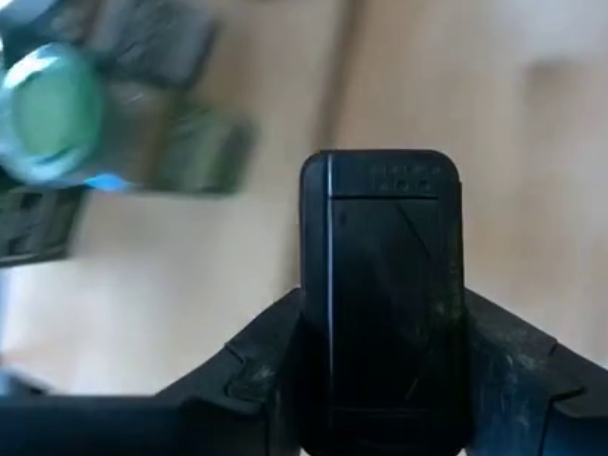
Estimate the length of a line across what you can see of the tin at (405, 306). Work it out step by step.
True size ≈ 2.9 cm
Edges: (303, 308), (464, 305)
Size in pixels = sqrt((464 - 303)^2 + (308 - 305)^2) = 161 px
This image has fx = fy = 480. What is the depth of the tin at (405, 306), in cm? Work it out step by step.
Depth = focal length * true size / size in pixels = 480 * 2.9 / 161 = 8.6 cm
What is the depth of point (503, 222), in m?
0.26
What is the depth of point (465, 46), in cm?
26.0
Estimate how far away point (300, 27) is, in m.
0.24
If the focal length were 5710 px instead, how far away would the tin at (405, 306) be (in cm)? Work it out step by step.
Depth = focal length * true size / size in pixels = 5710 * 2.9 / 161 = 102.9 cm
